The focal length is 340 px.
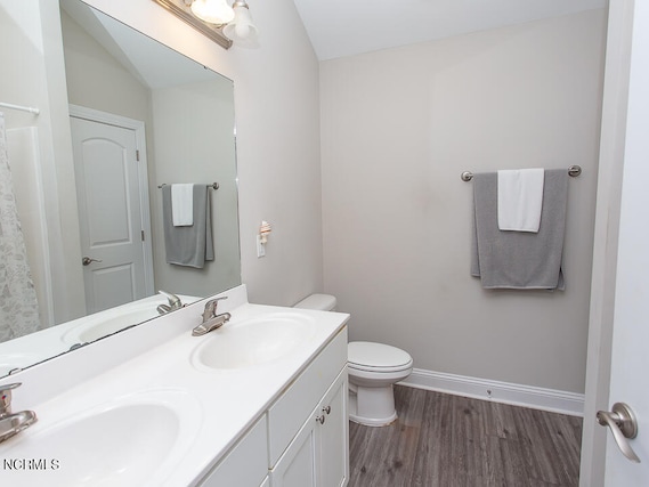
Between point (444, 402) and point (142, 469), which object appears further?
point (444, 402)

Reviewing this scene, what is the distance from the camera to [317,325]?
1.36 metres

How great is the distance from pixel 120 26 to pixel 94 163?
1.52ft

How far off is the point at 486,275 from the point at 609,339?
1.05 m

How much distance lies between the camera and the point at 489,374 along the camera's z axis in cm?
230

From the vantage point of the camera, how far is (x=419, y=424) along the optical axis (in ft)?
6.78

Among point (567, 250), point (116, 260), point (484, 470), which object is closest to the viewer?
point (116, 260)

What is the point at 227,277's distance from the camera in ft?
5.27

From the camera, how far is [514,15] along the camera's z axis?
1.97 m

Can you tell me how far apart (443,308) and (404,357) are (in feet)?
1.67

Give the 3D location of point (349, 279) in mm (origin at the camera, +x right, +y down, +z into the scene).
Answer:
(188, 274, 2578)

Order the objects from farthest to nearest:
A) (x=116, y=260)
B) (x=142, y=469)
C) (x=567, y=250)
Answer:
(x=567, y=250), (x=116, y=260), (x=142, y=469)

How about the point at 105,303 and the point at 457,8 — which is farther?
the point at 457,8

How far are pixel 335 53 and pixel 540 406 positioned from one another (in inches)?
107

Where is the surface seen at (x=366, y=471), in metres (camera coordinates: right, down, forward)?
(0.21, 1.14, 1.71)

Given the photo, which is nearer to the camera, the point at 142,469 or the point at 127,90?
the point at 142,469

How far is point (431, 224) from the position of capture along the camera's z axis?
91.0 inches

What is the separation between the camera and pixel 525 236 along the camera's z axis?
82.5 inches

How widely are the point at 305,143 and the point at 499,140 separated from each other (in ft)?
3.99

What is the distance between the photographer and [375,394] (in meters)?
2.07

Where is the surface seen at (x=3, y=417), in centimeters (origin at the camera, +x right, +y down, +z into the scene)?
(-66, 36, 70)

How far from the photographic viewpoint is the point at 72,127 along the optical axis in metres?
0.97

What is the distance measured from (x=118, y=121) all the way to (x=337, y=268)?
1780 millimetres
